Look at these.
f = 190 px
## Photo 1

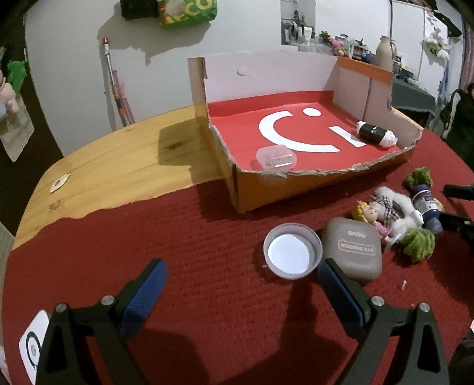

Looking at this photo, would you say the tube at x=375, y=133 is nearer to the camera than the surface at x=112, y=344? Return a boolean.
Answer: False
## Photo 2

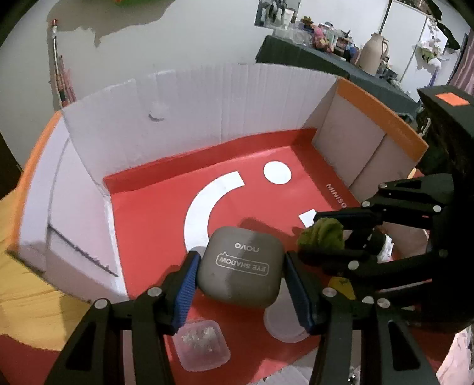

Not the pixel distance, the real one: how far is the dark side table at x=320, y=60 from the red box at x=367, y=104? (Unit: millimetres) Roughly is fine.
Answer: 770
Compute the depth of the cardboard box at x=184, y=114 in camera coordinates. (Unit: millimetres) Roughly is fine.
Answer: 154
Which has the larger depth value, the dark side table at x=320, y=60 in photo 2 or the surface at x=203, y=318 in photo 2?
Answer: dark side table at x=320, y=60 in photo 2
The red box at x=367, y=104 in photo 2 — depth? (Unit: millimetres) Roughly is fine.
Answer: 157
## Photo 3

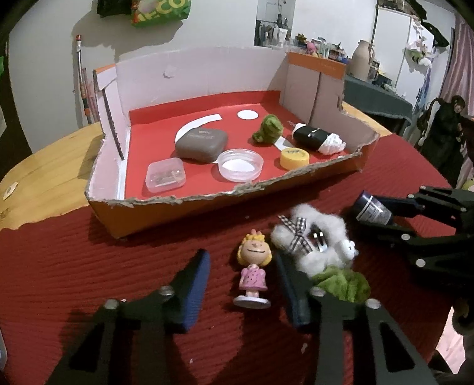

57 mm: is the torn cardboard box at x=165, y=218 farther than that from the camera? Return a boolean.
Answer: True
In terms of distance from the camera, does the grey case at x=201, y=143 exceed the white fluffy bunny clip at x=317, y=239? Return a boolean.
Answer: True
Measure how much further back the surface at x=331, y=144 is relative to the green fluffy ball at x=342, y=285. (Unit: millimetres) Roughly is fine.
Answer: 103
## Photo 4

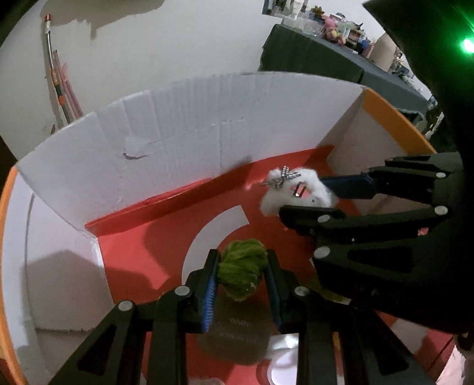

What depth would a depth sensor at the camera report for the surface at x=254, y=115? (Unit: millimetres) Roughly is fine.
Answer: 126
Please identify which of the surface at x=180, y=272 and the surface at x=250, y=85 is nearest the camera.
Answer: surface at x=250, y=85
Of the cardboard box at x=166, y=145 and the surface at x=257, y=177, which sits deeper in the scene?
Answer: surface at x=257, y=177
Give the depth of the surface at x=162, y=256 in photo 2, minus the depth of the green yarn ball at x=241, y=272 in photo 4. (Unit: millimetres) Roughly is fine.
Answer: 47
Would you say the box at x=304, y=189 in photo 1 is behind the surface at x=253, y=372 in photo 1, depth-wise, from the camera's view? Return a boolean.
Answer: True
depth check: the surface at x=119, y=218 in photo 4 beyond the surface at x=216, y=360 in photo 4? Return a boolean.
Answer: True
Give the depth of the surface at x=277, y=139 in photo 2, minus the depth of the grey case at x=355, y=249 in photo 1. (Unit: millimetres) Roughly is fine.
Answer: 116
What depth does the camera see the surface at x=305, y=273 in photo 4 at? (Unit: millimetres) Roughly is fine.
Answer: 144
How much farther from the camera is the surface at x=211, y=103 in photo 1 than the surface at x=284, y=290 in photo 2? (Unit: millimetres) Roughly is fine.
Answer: 145
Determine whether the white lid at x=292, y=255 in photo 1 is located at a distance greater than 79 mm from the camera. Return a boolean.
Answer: True
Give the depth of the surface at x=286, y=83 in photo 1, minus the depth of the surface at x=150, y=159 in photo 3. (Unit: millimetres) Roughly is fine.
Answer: 95
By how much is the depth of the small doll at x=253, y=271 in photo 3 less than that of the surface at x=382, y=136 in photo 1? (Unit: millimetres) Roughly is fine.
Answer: 95
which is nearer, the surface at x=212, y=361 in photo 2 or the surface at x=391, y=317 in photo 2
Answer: surface at x=391, y=317 in photo 2
